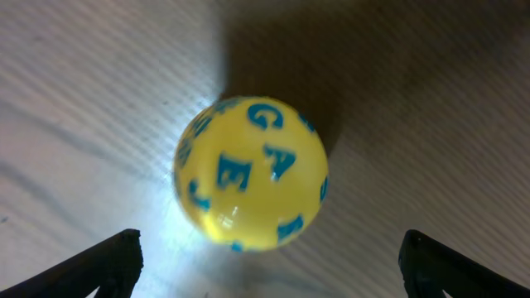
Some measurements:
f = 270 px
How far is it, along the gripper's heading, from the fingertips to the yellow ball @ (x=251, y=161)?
8 mm
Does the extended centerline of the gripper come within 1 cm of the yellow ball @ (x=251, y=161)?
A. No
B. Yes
A. No
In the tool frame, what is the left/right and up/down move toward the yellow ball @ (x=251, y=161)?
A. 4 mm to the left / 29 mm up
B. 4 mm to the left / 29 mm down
A. 4 mm to the left / 29 mm up
